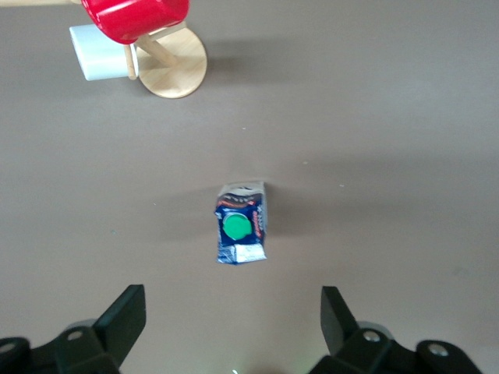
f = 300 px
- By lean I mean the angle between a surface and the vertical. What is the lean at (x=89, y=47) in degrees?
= 80
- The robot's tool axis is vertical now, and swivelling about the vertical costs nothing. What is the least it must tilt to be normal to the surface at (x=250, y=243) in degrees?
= 6
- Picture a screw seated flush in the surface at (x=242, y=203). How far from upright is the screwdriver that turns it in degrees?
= 87
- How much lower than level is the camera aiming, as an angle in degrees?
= 79
